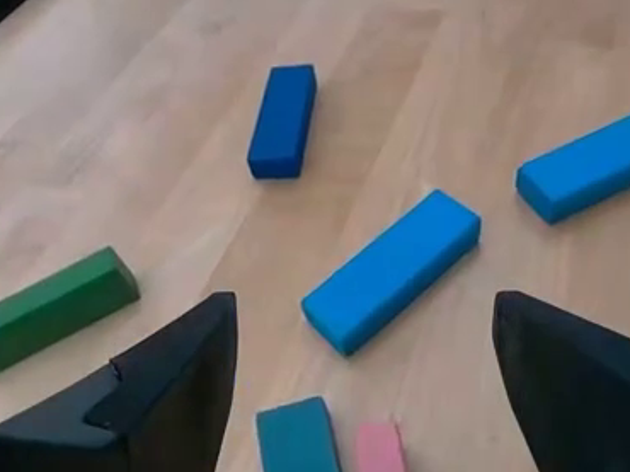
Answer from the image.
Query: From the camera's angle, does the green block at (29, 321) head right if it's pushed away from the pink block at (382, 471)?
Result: no
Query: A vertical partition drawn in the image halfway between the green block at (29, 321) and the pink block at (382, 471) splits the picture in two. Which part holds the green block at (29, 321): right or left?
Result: left
